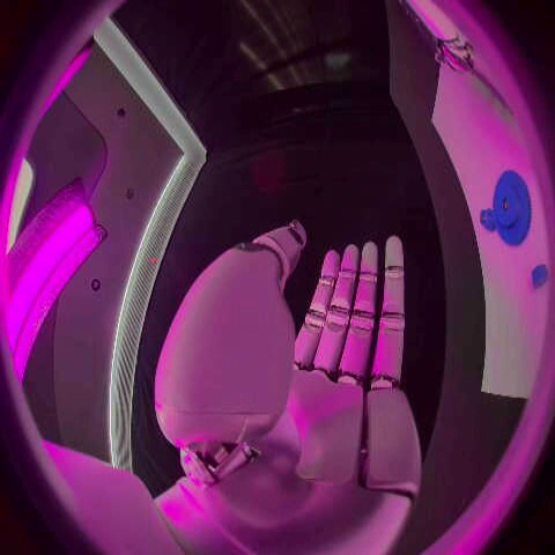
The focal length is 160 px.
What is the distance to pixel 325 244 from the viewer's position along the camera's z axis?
25.45 inches

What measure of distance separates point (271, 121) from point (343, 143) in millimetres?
745

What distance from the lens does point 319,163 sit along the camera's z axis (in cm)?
79.8

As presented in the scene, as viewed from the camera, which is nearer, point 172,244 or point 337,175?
point 337,175

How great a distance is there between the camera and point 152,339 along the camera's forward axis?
876 mm

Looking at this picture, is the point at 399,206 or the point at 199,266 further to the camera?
the point at 199,266

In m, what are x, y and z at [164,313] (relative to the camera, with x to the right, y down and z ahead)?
(-0.791, 0.205, 0.890)

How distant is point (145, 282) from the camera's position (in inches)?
37.96

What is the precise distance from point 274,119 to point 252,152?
1.293 feet

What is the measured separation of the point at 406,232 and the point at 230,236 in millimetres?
886

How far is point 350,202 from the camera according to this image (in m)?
0.664

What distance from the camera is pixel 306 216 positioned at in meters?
0.724

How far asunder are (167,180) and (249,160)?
772 millimetres

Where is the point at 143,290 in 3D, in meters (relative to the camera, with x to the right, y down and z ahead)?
(-1.073, 0.089, 0.954)

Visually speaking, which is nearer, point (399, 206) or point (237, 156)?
point (399, 206)

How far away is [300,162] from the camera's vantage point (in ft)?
2.798

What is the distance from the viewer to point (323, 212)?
0.700 m

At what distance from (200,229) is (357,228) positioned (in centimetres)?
97.6

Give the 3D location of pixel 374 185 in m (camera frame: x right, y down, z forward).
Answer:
(0.472, -0.366, 0.646)

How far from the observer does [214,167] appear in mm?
1218

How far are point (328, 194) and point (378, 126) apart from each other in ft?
2.126
